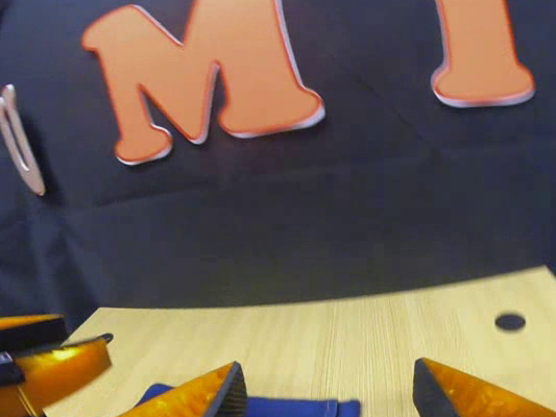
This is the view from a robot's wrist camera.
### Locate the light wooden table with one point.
(401, 329)

